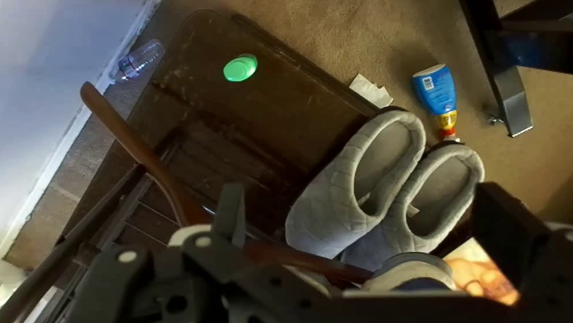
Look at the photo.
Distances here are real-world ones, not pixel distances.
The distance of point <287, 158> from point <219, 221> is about 48 cm.
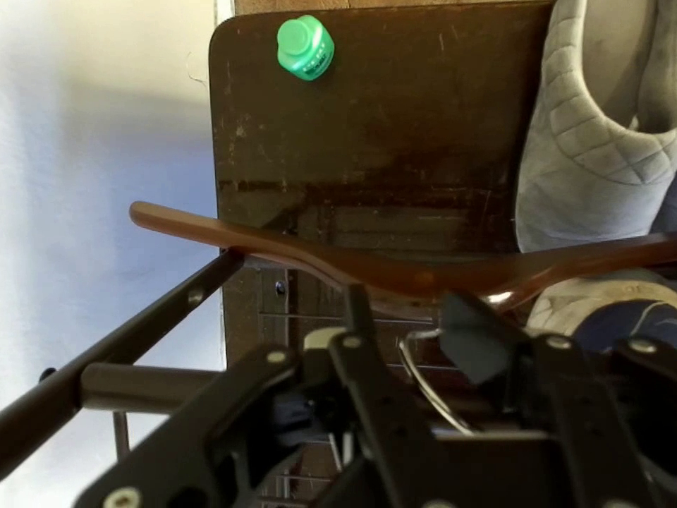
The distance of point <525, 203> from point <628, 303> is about 16 cm.
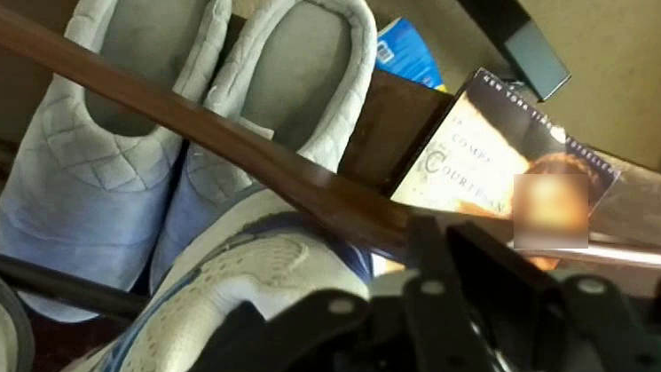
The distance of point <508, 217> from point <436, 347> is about 39 cm.
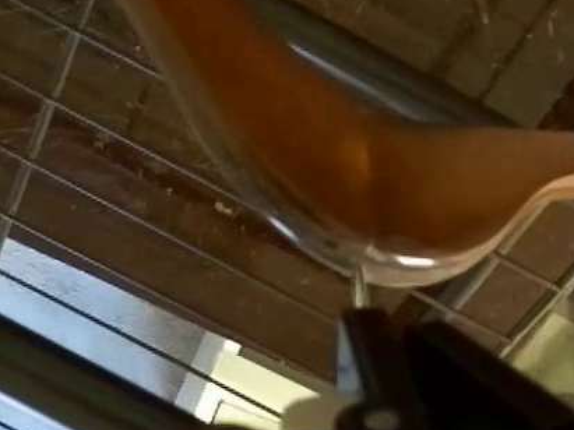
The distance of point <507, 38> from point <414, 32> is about 4 cm.
